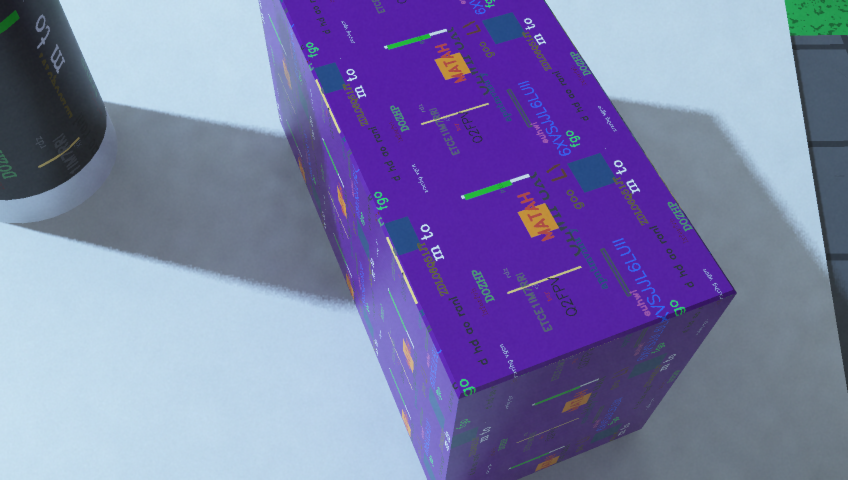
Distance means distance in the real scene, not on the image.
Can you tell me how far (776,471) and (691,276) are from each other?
10.9 cm

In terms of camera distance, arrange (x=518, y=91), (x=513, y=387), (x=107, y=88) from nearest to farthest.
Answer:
(x=513, y=387), (x=518, y=91), (x=107, y=88)

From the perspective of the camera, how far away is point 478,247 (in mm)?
208

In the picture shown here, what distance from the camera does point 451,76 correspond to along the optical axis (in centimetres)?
23.5

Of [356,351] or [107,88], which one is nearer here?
[356,351]

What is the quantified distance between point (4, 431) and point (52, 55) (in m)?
0.118

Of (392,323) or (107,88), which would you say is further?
(107,88)

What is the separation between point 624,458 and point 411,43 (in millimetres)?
144

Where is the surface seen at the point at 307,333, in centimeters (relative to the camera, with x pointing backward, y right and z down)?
(-30.0, -3.9, 3.1)

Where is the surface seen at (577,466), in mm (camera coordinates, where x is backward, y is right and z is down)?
(-279, 48, 71)

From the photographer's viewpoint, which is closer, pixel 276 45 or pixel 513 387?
pixel 513 387

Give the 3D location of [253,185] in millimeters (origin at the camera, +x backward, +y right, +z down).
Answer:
(-330, -63, -20)

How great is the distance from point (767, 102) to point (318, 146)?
0.635 feet

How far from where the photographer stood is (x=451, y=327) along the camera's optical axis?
197 millimetres

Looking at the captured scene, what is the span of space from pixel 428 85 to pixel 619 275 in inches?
2.80

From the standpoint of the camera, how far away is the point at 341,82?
233 millimetres

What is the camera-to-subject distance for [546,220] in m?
0.213

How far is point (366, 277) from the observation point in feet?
0.852

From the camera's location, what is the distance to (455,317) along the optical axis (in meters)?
0.199

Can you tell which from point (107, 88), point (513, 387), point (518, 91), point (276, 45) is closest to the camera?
point (513, 387)

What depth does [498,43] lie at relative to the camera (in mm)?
241

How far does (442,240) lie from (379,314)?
2.24 inches

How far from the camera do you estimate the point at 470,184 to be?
217mm
